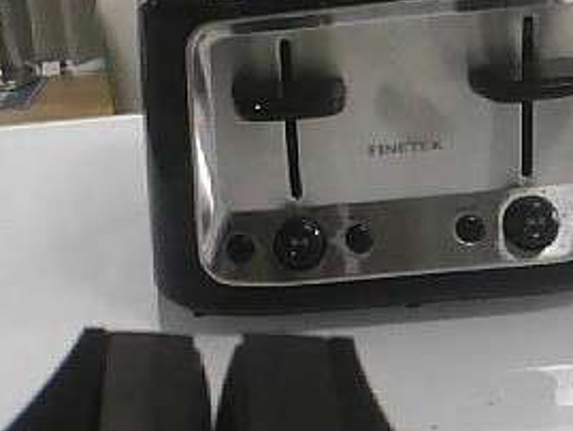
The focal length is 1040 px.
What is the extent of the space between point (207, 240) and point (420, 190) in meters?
0.109

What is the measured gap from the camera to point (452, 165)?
0.523m

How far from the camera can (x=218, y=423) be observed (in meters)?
0.107

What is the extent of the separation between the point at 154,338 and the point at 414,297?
1.416ft

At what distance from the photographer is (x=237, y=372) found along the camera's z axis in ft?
0.359

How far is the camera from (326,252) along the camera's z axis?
52.6cm

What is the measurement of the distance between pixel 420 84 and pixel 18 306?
0.857 ft

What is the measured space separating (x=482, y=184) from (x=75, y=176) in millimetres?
367

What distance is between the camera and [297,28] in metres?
0.489

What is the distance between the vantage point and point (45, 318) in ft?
1.890

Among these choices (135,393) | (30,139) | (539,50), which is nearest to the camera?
(135,393)

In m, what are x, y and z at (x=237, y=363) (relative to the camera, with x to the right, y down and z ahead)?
(-0.005, 0.016, 0.111)

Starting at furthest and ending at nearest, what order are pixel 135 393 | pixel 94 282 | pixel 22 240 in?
pixel 22 240 → pixel 94 282 → pixel 135 393

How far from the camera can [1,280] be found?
0.627m

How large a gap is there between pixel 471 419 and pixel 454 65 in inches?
6.47

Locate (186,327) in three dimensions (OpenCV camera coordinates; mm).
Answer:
(-53, 59, 552)

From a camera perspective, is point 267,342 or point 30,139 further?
point 30,139

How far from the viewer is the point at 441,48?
0.499m

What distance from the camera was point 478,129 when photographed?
1.693 feet

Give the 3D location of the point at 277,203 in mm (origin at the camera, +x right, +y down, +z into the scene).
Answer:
(-4, -6, 524)

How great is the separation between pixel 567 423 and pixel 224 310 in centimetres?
17.6

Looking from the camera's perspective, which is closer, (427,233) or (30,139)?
(427,233)
